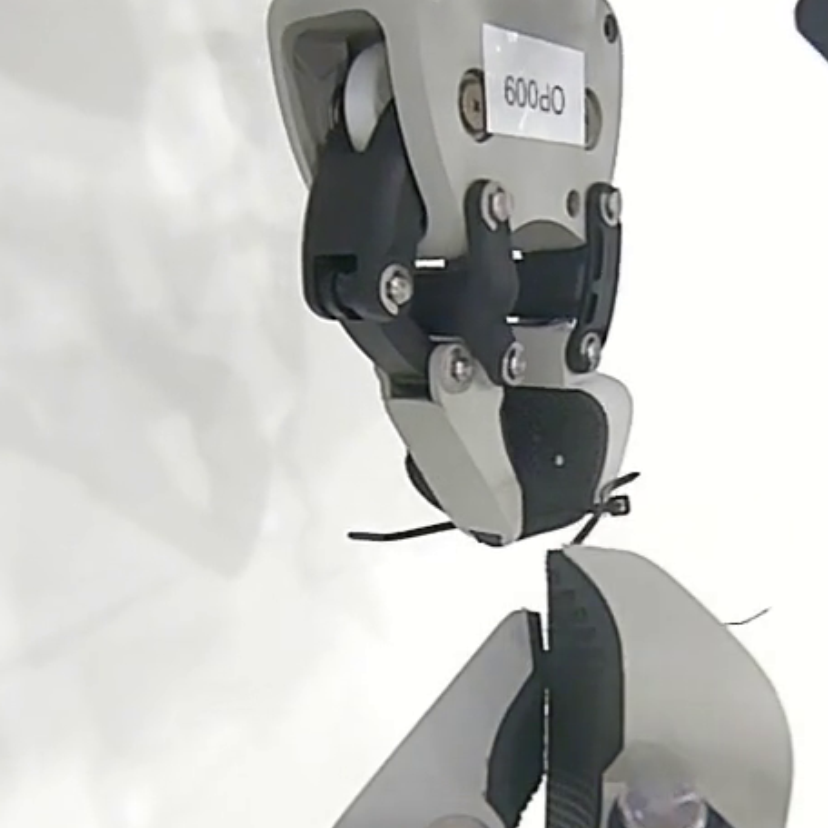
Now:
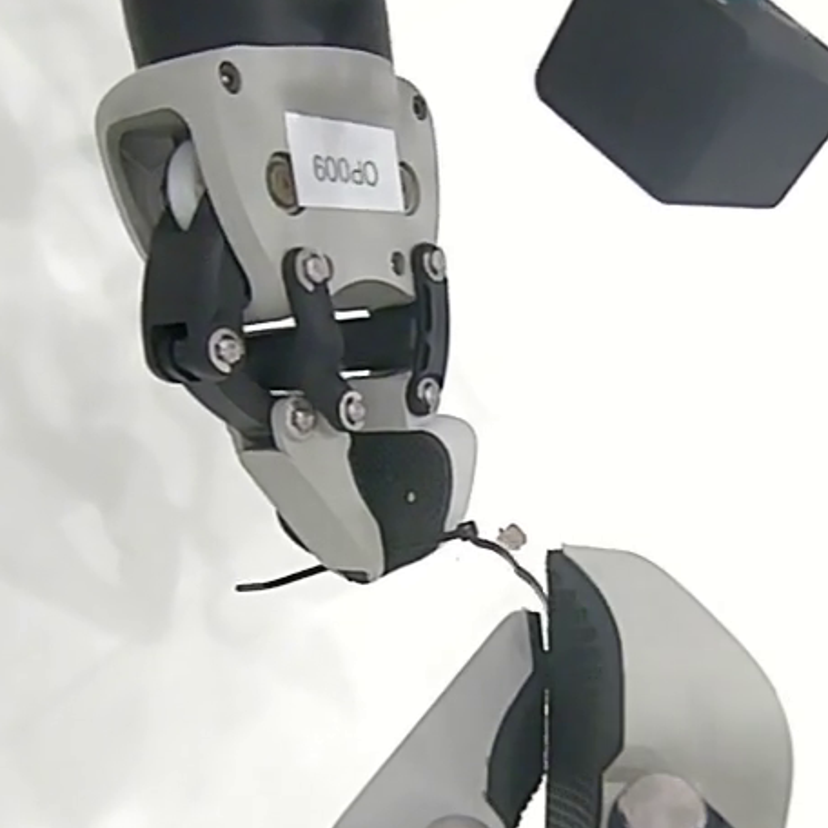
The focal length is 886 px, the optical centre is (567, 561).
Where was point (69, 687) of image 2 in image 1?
[139, 608]
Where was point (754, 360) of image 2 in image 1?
out of view
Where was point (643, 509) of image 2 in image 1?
[729, 488]
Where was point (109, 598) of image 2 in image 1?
[187, 521]
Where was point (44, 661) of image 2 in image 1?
[117, 579]
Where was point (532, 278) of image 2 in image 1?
[646, 233]
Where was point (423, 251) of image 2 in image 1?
moved
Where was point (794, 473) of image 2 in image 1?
out of view
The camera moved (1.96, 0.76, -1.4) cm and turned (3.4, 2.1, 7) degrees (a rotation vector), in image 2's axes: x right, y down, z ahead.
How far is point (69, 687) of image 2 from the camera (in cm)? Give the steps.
Same point in image 1: (139, 608)
Lens distortion: small
With the camera's turn undone = (139, 608) rotated by (-3.4, -2.1, -7) degrees = (108, 717)
Parallax in x = 108 - 69 = 39 px
Pixels from centre = 108 - 567 = -459 px
Depth = (focal length * move right - pixels from centre * move ahead) / parallax = (886 * 1.96 - (-459) * (-1.4)) / 39 = (1736.56 - 642.6) / 39 = 1093.96 / 39 = 28.1 cm
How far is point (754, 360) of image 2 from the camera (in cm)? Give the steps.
Same point in image 1: out of view, so can't triangulate
Depth by eye ≈ 46.3 cm
